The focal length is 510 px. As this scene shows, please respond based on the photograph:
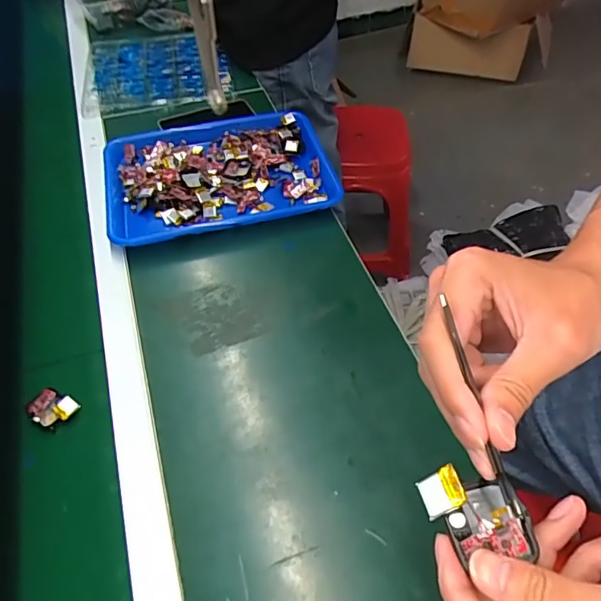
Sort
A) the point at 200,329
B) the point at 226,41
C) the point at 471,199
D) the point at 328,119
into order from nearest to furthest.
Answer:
the point at 200,329 → the point at 226,41 → the point at 328,119 → the point at 471,199

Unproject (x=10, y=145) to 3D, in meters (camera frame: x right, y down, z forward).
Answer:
(-0.749, -0.400, 1.315)

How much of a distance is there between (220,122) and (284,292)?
350 mm

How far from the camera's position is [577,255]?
0.28 meters

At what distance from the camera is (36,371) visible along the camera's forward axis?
59.8 centimetres

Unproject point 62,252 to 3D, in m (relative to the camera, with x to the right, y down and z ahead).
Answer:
(-0.343, -0.068, 0.733)

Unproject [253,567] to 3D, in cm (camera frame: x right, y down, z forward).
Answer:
(-4.2, 23.8, 45.3)

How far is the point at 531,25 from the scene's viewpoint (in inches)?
80.44

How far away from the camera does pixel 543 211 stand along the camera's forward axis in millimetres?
1084

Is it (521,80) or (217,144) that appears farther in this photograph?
(521,80)

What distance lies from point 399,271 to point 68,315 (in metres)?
0.95

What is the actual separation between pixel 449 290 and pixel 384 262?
1.20 metres

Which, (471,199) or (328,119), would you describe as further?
(471,199)

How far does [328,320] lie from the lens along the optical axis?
61.7 centimetres

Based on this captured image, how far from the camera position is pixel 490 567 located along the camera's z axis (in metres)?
0.22

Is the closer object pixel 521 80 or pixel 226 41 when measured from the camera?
pixel 226 41

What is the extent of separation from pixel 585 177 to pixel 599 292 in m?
1.78

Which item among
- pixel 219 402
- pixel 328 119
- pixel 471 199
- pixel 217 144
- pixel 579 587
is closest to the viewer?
pixel 579 587

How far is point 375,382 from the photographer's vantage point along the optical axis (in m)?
0.55

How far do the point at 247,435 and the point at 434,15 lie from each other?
6.933 ft

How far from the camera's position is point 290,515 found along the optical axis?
1.569 feet

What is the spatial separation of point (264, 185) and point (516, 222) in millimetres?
610

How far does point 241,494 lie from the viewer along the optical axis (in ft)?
1.61
